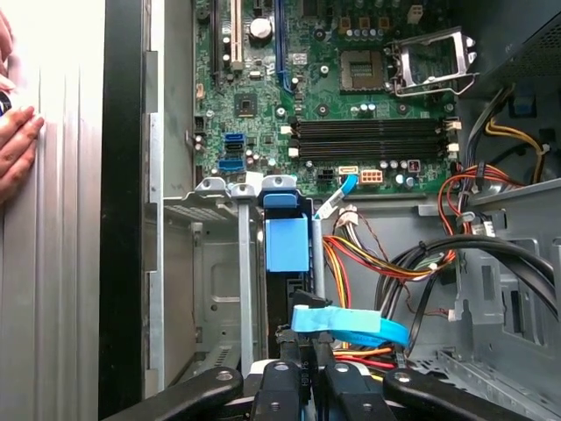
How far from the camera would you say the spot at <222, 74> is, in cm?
About 32.9 cm.
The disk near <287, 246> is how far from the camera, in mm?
Close to 174 mm.
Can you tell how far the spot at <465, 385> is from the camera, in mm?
Depth: 253 mm.
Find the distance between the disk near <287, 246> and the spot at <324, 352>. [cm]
About 5.5 cm, straight-line.
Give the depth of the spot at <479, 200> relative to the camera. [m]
0.284 m or so.
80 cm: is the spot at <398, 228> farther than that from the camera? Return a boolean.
False
